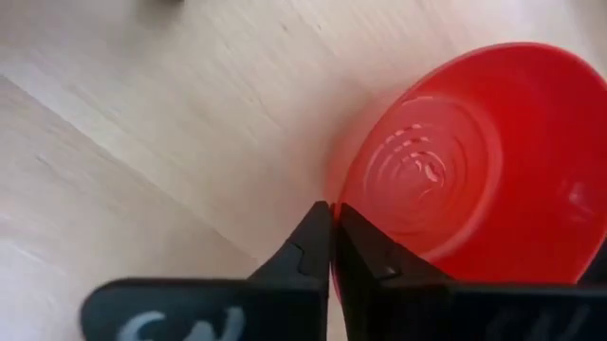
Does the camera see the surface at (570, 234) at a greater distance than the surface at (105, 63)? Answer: Yes.
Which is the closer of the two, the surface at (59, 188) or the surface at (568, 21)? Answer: surface at (59, 188)
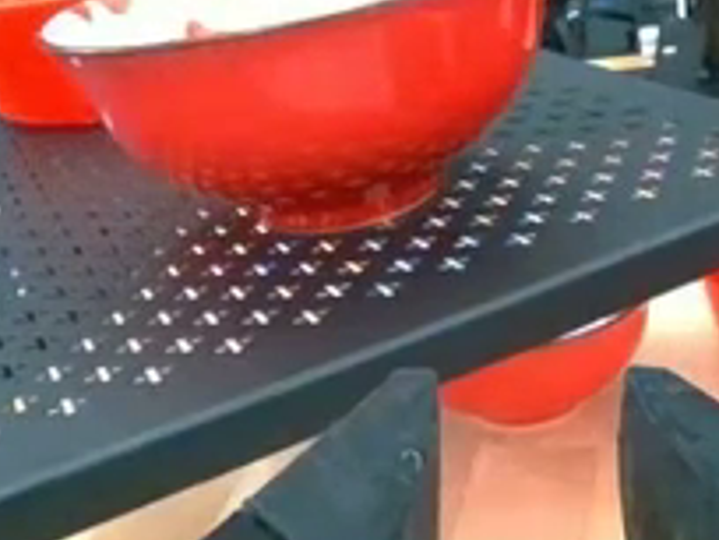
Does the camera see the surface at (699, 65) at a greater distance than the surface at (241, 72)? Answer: Yes.
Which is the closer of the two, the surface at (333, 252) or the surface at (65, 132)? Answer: surface at (333, 252)
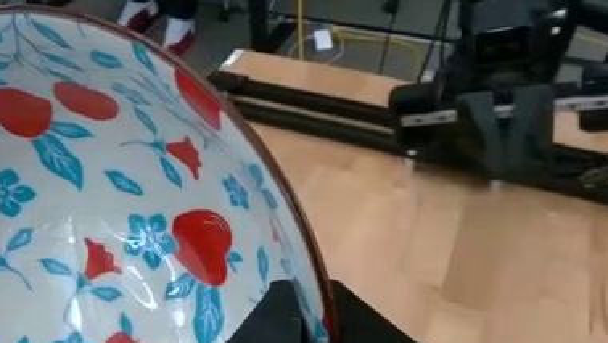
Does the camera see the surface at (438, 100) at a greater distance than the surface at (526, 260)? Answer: No.
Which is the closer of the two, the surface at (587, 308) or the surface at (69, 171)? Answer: surface at (69, 171)
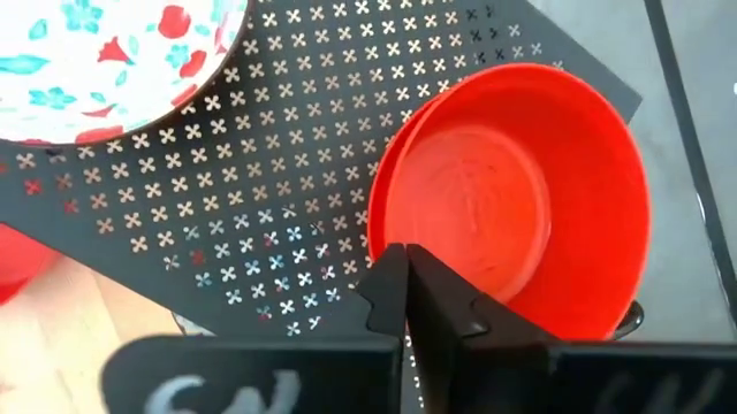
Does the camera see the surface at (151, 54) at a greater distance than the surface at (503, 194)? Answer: No.
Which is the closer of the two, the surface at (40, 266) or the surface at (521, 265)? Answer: surface at (521, 265)
